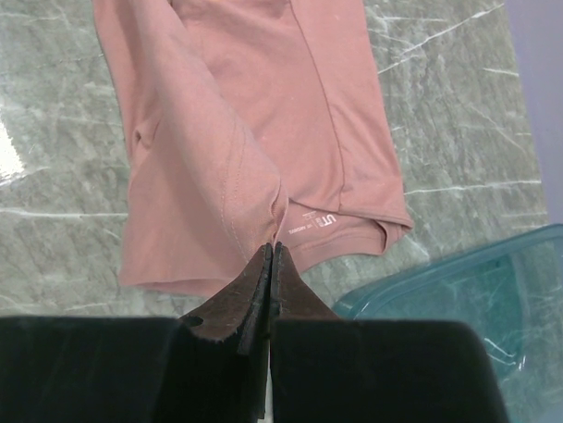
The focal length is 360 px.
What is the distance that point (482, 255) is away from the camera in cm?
35.0

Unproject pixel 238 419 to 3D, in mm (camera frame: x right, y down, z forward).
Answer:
(-8, 39, 68)

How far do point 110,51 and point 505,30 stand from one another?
1.556 feet

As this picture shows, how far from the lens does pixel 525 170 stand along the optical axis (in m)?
0.486

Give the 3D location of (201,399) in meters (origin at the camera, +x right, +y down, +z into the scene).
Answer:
(-0.010, 0.023, 0.044)

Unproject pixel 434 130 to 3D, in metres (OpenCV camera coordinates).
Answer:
(0.183, -0.097, 0.428)

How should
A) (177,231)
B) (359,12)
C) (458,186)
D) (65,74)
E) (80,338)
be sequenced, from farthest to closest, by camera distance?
(458,186), (359,12), (65,74), (177,231), (80,338)

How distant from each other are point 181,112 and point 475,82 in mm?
402

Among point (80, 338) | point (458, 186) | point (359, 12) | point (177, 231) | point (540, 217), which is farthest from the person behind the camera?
point (540, 217)

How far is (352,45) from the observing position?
1.236 feet

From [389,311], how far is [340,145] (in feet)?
0.644

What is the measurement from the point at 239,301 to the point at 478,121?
466mm

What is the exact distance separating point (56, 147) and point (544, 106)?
1.842ft

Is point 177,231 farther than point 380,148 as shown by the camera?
No

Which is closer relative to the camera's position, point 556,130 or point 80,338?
point 80,338

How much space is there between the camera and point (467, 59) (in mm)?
441

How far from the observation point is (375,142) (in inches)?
15.45

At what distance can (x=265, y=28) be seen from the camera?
13.39 inches

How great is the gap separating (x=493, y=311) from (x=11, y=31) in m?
0.591

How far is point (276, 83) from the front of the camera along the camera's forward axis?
352 millimetres

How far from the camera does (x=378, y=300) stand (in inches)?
15.09

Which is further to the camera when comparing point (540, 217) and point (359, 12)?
point (540, 217)

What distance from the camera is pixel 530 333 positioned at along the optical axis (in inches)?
19.77
